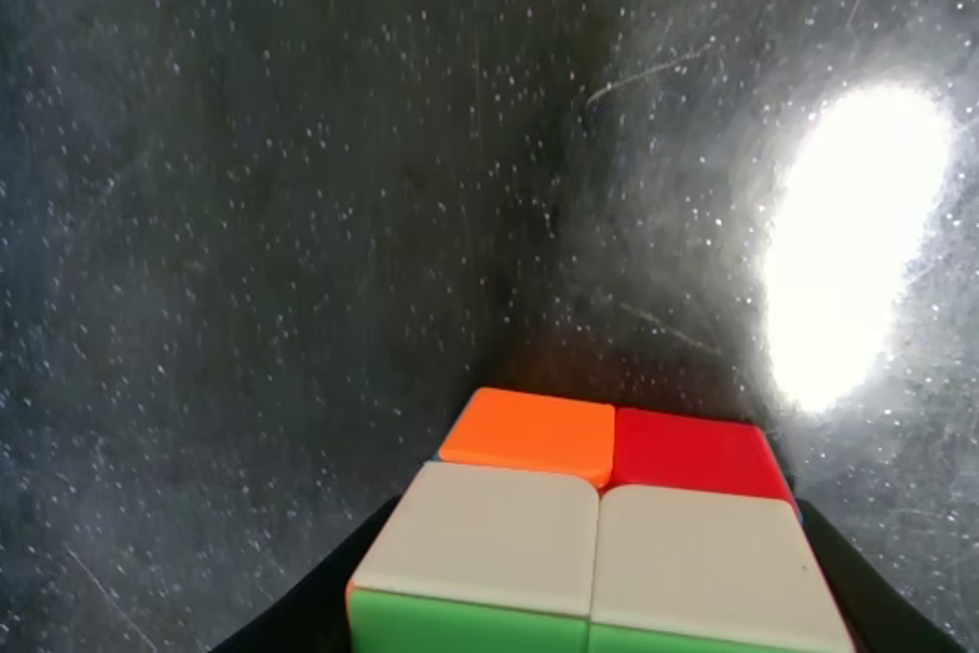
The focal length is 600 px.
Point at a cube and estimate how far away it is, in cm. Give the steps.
Position in the image: (711, 583)
Opposite edges: (595, 569), (818, 569)
Span in pixels = 818 - 595 = 223 px
Actual span: about 2.6 cm
Distance from the camera = focal length * actual span / span in pixels = 600 * 2.6 / 223 = 7.0 cm
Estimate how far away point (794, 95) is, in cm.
8.8
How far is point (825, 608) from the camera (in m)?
0.064
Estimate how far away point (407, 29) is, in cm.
9.3
